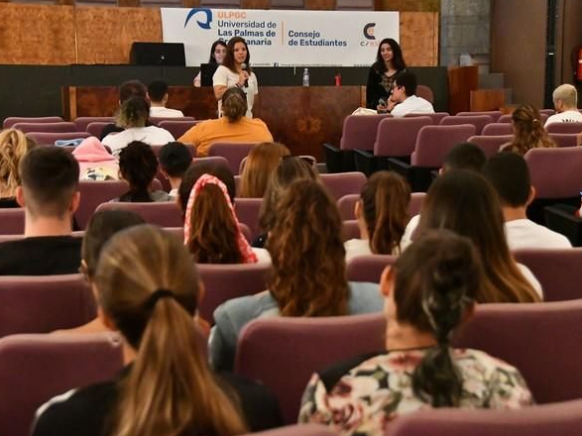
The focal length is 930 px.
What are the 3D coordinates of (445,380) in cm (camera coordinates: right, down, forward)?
(28, 29, 167)

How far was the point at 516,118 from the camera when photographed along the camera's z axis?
5.77 m

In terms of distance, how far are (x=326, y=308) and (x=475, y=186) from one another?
1.71ft

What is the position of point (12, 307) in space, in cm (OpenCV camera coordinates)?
(-73, 23, 244)

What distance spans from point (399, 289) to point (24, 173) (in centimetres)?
177

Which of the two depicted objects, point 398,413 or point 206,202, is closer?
point 398,413

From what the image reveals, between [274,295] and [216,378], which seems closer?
[216,378]

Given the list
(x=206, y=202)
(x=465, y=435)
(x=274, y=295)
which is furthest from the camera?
(x=206, y=202)

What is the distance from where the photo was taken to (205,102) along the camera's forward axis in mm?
10137

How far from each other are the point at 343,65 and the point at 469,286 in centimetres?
1137

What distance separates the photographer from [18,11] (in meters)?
11.7

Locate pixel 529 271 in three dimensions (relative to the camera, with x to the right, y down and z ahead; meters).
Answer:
(0.73, 0.16, 2.83)

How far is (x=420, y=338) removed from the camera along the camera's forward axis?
175 cm

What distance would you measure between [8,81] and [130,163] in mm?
7373

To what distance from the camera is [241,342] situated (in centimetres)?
208

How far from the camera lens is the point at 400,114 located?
8650 millimetres

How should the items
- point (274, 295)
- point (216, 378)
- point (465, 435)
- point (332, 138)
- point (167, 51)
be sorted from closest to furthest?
point (465, 435) < point (216, 378) < point (274, 295) < point (332, 138) < point (167, 51)

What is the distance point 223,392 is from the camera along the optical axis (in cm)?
154

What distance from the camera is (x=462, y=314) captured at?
5.68ft

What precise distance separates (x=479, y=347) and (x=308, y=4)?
1281 centimetres

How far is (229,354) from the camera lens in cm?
242

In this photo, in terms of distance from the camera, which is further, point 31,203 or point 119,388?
point 31,203

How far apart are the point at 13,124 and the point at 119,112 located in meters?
2.31
